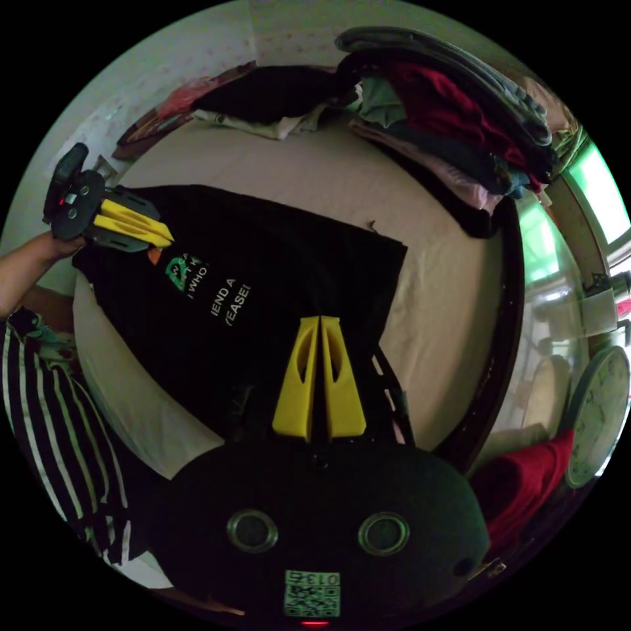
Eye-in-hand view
The depth of point (330,210) is 23.6 cm.
Of the two, point (220,419) and point (355,221), the farther is point (355,221).
From where the picture was taken, point (363,225) is about 23.2 cm away.
Point (391,307) appears at a camera distance of 21.4 cm.
Along the camera's viewing axis, point (416,360) is 20.7 cm out.
